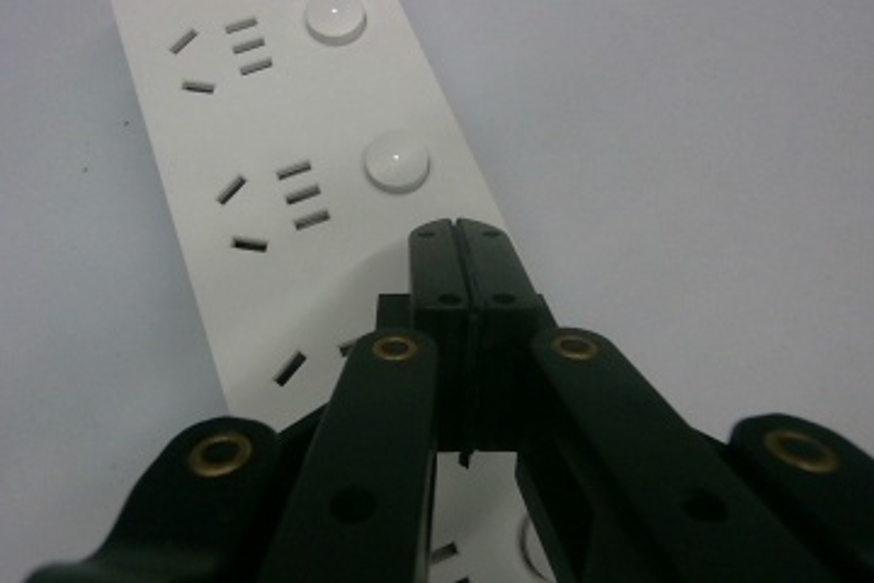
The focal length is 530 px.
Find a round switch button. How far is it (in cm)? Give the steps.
Pixel: (394, 161)
Edges: (362, 161), (430, 161)
Apparent size = 430 − 362 = 68 px
Real size ≈ 1.5 cm
Depth = focal length × real size ÷ apparent size = 530 × 1.5 ÷ 68 = 11.7 cm
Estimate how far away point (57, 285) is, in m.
0.142
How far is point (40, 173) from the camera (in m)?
0.152
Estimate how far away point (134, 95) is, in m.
0.159
